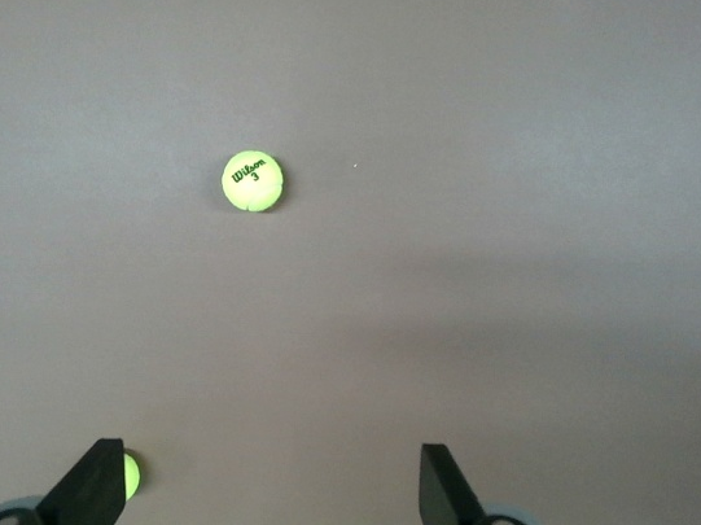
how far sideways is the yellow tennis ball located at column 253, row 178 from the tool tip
left 47 millimetres
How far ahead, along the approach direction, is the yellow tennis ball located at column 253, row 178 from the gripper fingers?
around 401 millimetres
